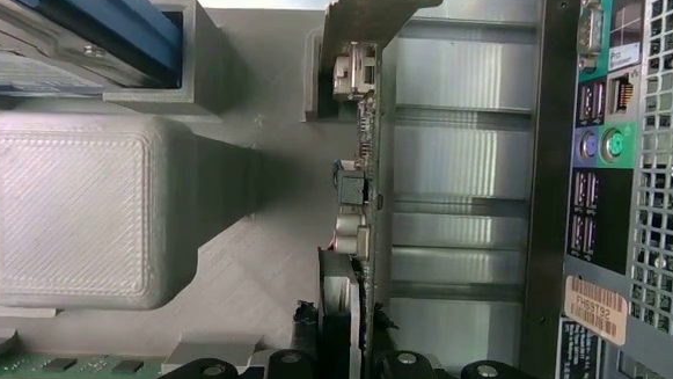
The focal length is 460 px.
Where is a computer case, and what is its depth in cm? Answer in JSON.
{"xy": [658, 131], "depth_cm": 14.4}
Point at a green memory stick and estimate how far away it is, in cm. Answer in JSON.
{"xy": [65, 367], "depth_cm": 19.2}
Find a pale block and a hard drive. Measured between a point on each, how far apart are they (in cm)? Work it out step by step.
Pale block: pixel (88, 211), depth ≈ 6.3 cm
Hard drive: pixel (60, 4), depth ≈ 9.4 cm
Difference across the image ≈ 4.7 cm
Depth difference = 9.4 - 6.3 = 3.1 cm
Total distance = √(difference across the image² + depth difference²) = √(4.7² + 3.1²) = 5.6 cm
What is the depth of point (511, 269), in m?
0.210
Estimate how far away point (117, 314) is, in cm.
20.6
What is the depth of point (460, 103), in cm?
20.8
